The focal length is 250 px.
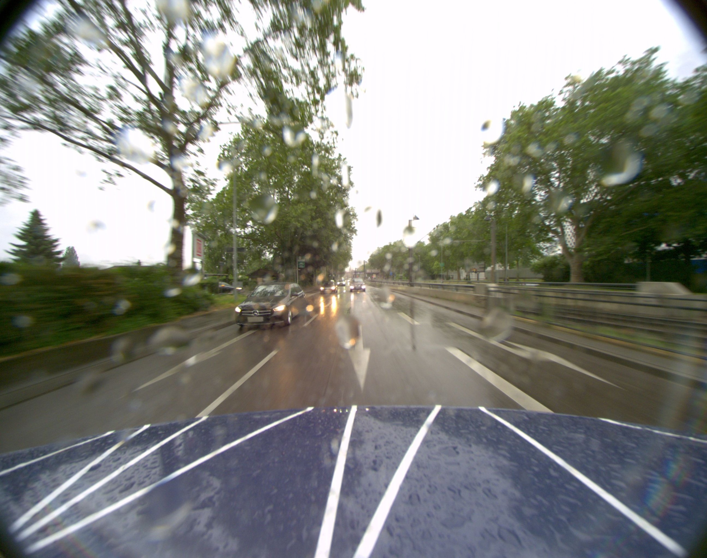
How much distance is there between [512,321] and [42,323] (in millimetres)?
12811

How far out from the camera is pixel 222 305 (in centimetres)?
1433

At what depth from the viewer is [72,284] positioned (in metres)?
6.61

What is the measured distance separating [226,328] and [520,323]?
10209 millimetres

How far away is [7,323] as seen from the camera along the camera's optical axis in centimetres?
513

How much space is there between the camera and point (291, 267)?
118ft

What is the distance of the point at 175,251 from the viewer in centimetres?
1119

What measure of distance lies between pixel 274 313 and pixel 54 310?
5.34 meters

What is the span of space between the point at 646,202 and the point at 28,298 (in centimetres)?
4613

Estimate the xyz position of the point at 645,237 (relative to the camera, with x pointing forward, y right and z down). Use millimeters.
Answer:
(28504, 33382, -5028)

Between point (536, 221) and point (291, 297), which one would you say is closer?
point (291, 297)

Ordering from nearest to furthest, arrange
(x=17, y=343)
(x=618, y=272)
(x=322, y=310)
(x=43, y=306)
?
1. (x=17, y=343)
2. (x=43, y=306)
3. (x=322, y=310)
4. (x=618, y=272)

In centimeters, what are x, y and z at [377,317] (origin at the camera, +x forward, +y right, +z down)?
(1076, 98, 154)

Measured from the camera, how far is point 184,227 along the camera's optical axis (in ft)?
37.8

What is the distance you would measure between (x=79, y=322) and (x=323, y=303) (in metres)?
12.2

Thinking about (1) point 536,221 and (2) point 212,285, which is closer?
(2) point 212,285

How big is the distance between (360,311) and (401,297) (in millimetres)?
8240

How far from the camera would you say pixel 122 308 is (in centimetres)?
754

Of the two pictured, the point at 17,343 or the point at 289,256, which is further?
the point at 289,256

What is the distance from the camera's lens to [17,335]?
5203mm

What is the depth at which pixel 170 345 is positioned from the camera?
648 centimetres

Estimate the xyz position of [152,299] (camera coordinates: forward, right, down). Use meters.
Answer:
(9.59, -7.82, 0.68)

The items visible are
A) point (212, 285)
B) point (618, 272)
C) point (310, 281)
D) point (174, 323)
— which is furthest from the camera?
point (310, 281)
